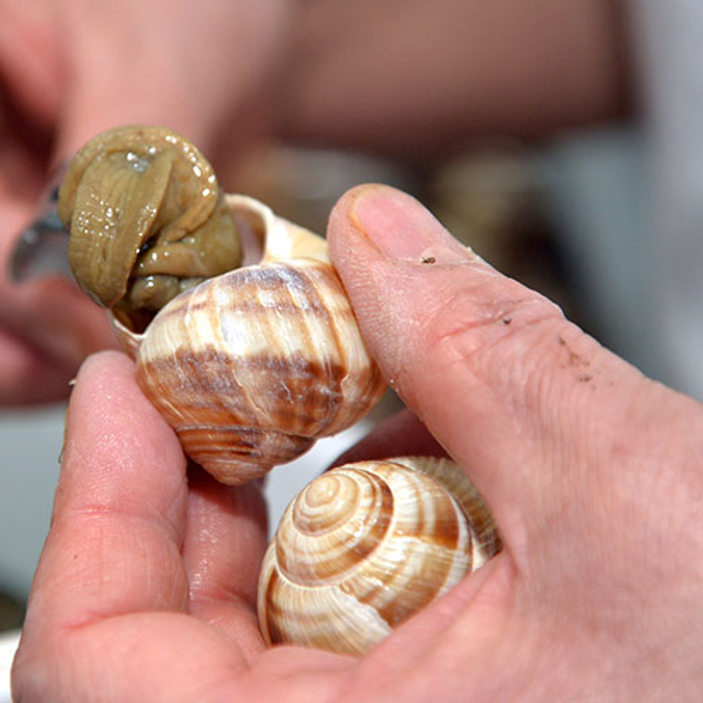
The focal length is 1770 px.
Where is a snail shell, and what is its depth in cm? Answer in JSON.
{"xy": [258, 355], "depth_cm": 22.9}
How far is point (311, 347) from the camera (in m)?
0.230
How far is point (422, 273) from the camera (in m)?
0.221
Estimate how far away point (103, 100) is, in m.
0.305
